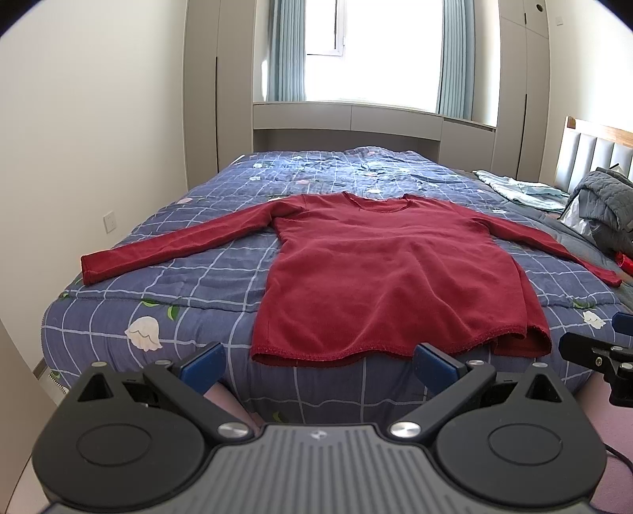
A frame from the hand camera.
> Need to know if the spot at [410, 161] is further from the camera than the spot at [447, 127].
no
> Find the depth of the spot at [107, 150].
1.08 m
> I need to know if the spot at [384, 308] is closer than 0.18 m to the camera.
no
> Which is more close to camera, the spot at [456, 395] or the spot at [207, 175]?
the spot at [456, 395]
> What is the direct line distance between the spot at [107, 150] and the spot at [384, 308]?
1.53 m
